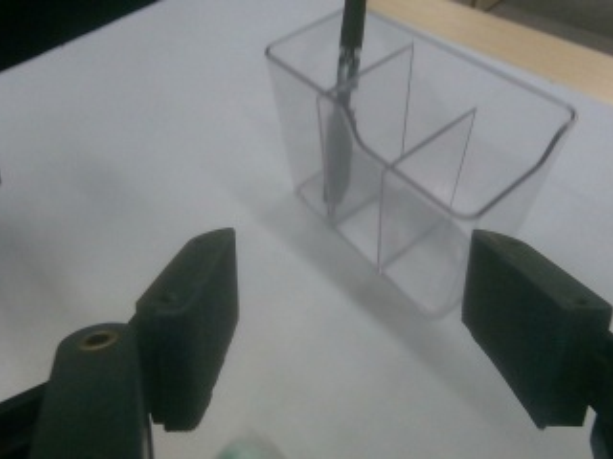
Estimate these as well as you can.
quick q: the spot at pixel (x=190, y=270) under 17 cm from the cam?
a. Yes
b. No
a. Yes

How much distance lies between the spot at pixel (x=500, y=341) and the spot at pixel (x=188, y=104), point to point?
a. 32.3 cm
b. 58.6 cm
a. 32.3 cm

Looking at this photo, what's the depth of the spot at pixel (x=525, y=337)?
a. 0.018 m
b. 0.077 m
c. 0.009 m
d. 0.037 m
b. 0.077 m

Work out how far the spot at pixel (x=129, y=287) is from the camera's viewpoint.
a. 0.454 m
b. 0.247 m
b. 0.247 m

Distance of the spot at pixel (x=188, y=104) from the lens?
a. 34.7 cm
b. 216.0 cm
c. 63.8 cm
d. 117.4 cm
a. 34.7 cm

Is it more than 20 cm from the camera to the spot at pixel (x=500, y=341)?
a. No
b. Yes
a. No

